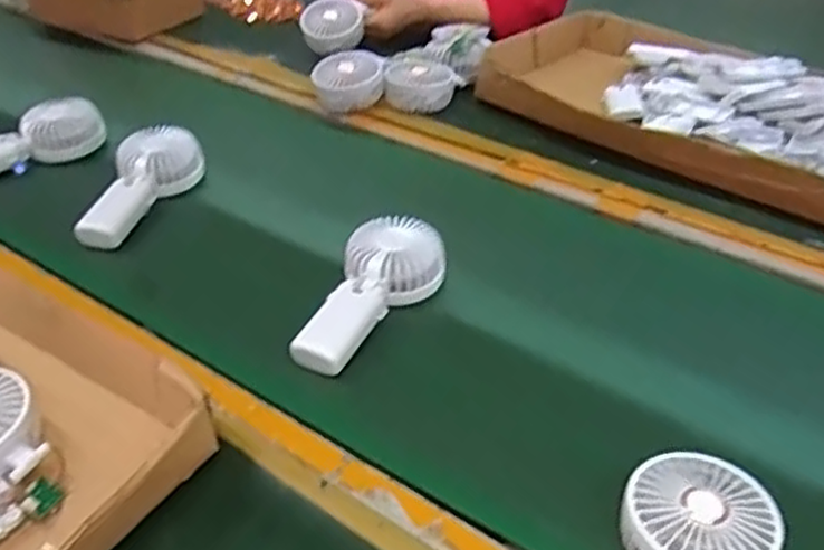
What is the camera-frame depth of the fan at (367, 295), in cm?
66.0
